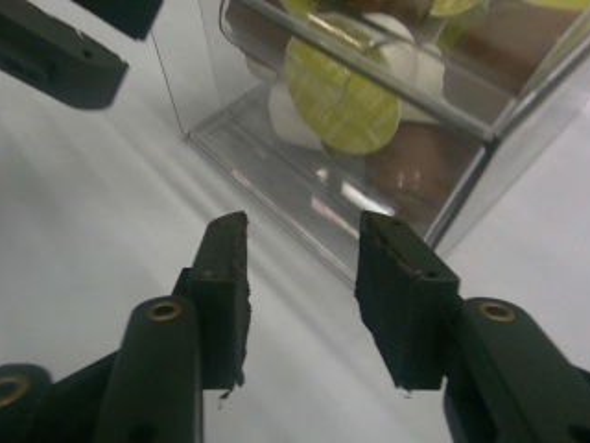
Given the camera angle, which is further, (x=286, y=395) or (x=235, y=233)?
(x=286, y=395)

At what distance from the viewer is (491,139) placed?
0.090 m

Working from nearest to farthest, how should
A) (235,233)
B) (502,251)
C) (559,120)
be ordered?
(235,233) < (502,251) < (559,120)

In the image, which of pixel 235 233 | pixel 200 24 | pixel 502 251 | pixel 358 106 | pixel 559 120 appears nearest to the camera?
pixel 235 233

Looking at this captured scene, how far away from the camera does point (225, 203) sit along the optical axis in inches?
8.35

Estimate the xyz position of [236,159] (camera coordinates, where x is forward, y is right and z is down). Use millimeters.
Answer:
(227, -33, -35)

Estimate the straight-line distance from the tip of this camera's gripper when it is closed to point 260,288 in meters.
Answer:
0.080

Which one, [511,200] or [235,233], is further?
[511,200]

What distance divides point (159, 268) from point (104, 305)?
0.098 feet

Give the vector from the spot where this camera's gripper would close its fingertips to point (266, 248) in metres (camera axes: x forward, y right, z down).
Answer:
(0.085, -0.016, 0.007)

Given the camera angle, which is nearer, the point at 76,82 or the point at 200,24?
the point at 76,82

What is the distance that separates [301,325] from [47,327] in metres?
0.115

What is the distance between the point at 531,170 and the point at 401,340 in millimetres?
189

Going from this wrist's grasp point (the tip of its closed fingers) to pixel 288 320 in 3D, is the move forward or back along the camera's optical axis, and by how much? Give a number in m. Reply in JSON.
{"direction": "forward", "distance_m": 0.066}

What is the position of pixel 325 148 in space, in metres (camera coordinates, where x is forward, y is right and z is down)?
(0.192, 0.014, -0.035)

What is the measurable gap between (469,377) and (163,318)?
0.052 meters

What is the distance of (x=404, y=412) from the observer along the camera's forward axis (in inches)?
6.31

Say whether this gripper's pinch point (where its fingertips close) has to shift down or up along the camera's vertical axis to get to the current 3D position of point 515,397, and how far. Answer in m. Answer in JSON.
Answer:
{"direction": "down", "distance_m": 0.016}

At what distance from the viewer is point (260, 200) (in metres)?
0.212

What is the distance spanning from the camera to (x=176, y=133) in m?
0.239

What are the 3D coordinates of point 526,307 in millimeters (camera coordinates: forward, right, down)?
(185, 103, 38)

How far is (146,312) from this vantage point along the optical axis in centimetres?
6.8

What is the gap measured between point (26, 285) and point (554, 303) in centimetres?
24.5

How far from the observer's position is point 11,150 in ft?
0.758

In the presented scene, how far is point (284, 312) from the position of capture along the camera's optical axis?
0.593 feet

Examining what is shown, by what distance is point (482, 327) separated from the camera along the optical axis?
0.067 metres

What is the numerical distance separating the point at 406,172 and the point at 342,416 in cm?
10.0
